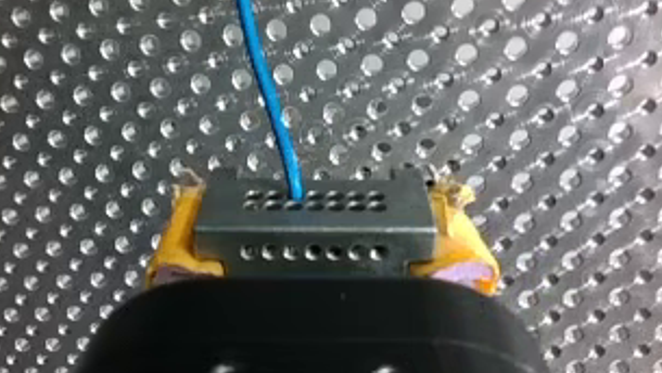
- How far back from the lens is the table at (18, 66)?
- 307 millimetres
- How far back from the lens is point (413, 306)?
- 84 millimetres
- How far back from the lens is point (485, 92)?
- 281 millimetres
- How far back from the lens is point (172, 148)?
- 313 millimetres
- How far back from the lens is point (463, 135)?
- 290 millimetres
